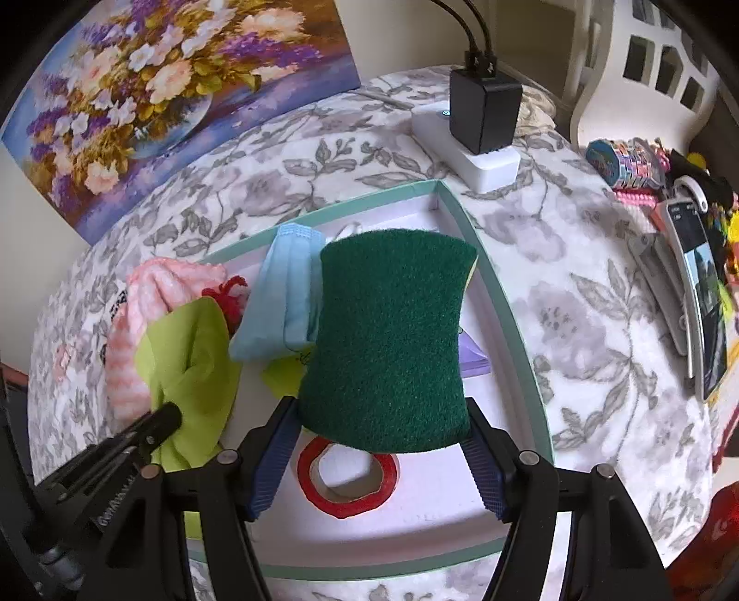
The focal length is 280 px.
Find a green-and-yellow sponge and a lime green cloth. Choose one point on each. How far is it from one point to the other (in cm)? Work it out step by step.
Green-and-yellow sponge: at (381, 387), depth ≈ 9.9 cm
Lime green cloth: at (185, 368), depth ≈ 15.9 cm
Gap in the image plane ≈ 12.9 cm
Depth gap = 15.9 − 9.9 = 6.0 cm
Distance = √(gap in the image plane² + depth gap²) = √(12.9² + 6.0²) = 14.2 cm
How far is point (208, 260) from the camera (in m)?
0.20
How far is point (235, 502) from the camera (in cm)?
5.7
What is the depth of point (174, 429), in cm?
13.8
